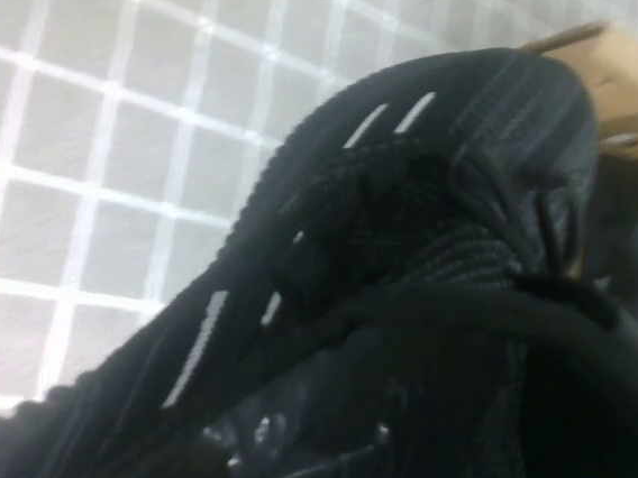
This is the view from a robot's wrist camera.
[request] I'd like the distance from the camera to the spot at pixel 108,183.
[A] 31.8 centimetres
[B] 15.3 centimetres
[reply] A
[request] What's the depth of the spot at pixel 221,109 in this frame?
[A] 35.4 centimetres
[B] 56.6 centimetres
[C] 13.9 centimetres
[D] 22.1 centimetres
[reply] A
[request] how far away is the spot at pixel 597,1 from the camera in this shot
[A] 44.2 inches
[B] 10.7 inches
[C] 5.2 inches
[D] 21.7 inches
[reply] D
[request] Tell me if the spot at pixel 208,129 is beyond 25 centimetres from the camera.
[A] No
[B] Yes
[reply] B
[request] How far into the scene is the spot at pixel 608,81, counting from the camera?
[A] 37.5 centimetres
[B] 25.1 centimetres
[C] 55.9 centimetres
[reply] A
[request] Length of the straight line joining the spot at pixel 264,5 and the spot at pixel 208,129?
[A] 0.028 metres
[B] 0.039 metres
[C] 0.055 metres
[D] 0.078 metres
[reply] D
